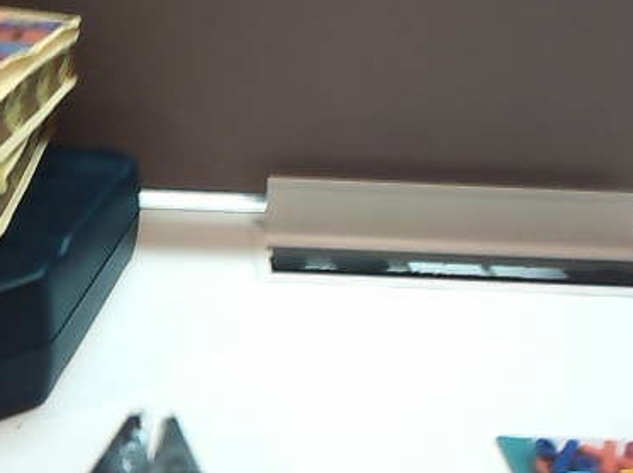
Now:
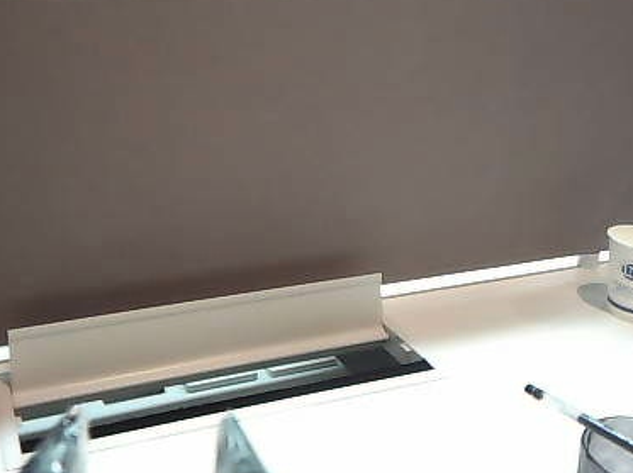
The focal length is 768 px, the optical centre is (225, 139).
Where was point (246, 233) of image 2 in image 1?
[504, 130]
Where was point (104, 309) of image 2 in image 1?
[354, 180]
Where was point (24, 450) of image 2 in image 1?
[275, 269]
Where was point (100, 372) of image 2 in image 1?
[345, 232]
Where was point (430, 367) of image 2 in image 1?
out of view
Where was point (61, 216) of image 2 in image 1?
[328, 83]
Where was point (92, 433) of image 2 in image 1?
[334, 272]
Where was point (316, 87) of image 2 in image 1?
out of view
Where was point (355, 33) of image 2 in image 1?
out of view
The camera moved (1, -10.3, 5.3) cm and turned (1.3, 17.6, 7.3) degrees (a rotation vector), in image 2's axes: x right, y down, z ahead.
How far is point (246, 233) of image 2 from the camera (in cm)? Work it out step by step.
Match in image 1: (504, 130)
Lens distortion: small
Without the rotation = (504, 130) rotated by (-1.3, -17.6, -7.3) degrees = (255, 129)
Parallax in y = 129 - 233 = -104 px
Pixels from centre = 129 - 139 = -10 px
Depth = (focal length * move down - pixels from centre * move ahead) / parallax = (768 * (-10.3) - (-10) * 5.3) / (-104) = (-7910.4 - (-53)) / (-104) = -7857.4 / (-104) = 75.6 cm
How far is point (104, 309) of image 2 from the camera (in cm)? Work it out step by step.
Match in image 1: (354, 180)
Lens distortion: small
Without the rotation = (354, 180) rotated by (-1.3, -17.6, -7.3) degrees = (122, 196)
Parallax in y = 196 - 309 = -113 px
Pixels from centre = 196 - 139 = 57 px
Depth = (focal length * move down - pixels from centre * move ahead) / parallax = (768 * (-10.3) - 57 * 5.3) / (-113) = (-7910.4 - 302.1) / (-113) = -8212.5 / (-113) = 72.7 cm
